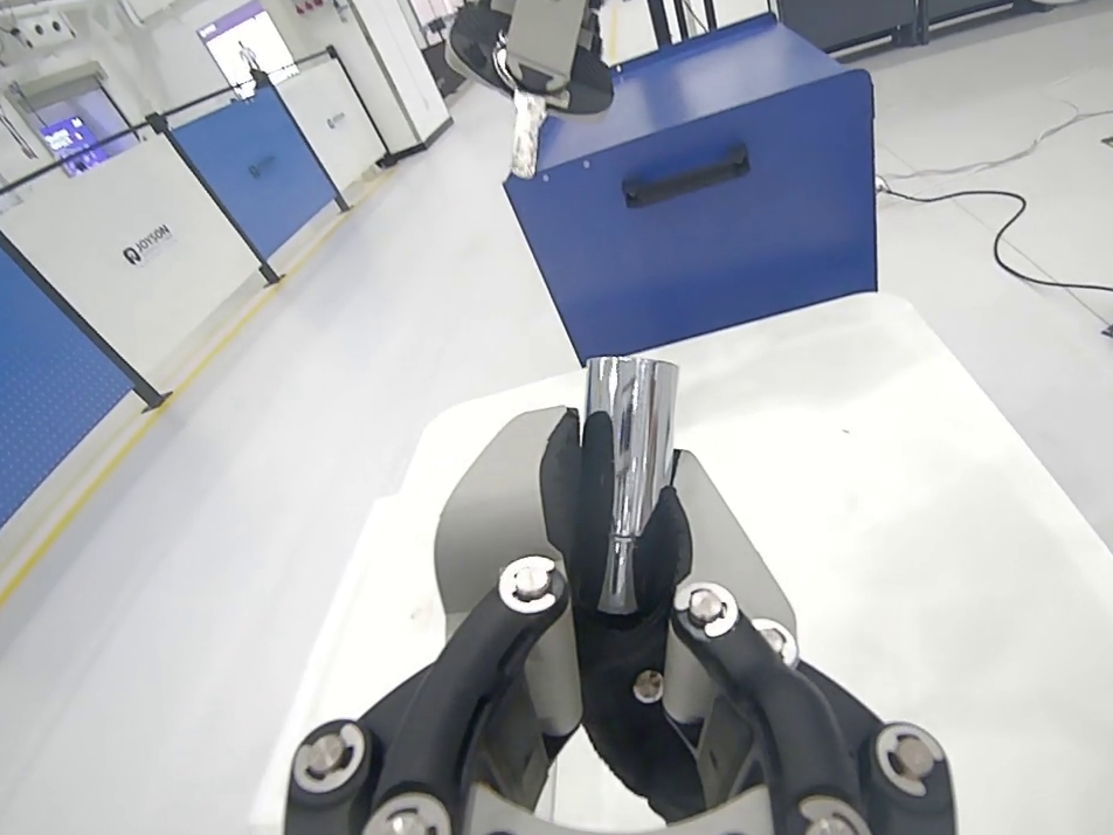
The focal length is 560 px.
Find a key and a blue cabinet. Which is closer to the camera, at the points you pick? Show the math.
Key: pixel (525, 139), depth ≈ 18.1 cm
Blue cabinet: pixel (717, 200), depth ≈ 63.9 cm
Compare the depths: 18.1 < 63.9
Closer: key
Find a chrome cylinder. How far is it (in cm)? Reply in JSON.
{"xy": [623, 473], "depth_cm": 10.6}
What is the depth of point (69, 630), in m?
1.715
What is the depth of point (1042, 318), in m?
1.395
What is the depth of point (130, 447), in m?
2.641
